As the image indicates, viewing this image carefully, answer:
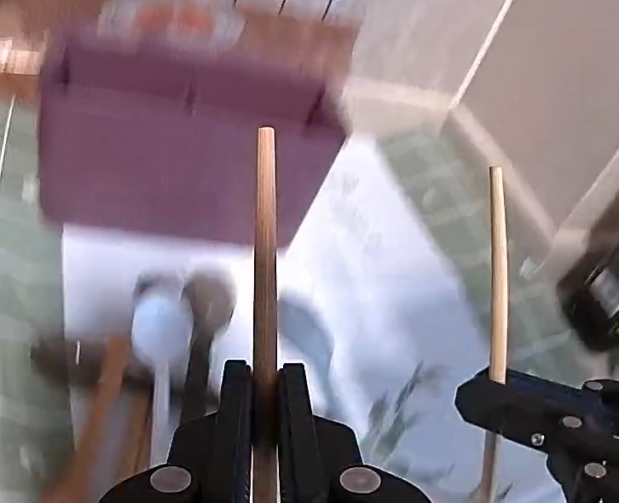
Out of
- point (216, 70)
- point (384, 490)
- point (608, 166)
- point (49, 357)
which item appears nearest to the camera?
point (384, 490)

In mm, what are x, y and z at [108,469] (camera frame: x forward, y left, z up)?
(230, 97, -109)

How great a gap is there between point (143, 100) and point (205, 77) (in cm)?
4.5

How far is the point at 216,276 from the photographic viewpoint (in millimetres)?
340

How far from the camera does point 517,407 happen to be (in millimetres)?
166

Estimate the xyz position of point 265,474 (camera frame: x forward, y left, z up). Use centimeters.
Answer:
(11.2, 0.9, -5.1)

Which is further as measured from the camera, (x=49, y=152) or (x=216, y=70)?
(x=216, y=70)

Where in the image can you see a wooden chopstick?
(265, 248)

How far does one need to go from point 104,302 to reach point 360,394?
0.545ft

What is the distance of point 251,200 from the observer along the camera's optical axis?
1.081 ft

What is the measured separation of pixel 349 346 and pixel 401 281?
0.083 metres

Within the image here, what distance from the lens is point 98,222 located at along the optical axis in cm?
32.0

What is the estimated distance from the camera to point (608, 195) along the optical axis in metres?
0.414

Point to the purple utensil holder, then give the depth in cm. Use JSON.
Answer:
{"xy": [187, 154], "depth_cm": 29.3}

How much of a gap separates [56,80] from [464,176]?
37.7 cm

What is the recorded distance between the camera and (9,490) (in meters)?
0.194

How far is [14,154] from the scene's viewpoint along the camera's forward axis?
331 mm

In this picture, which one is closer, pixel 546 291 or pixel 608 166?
pixel 608 166

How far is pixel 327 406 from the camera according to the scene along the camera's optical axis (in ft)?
0.999
